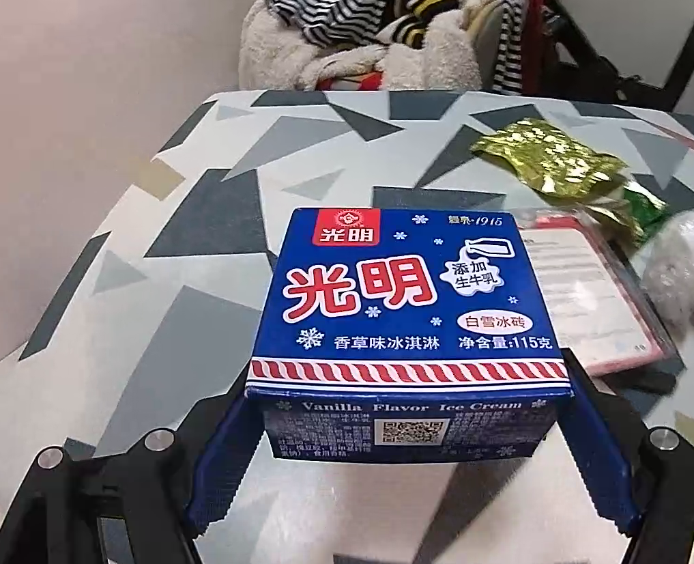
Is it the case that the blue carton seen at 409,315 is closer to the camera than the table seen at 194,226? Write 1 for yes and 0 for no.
1

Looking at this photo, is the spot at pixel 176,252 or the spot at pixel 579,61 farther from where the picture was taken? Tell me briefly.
Looks like the spot at pixel 579,61.

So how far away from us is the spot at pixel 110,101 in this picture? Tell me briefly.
80.3 centimeters from the camera.

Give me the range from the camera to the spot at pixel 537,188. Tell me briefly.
Roughly 34.2 centimeters from the viewpoint.

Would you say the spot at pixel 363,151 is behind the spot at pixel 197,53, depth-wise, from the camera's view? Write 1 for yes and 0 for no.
0

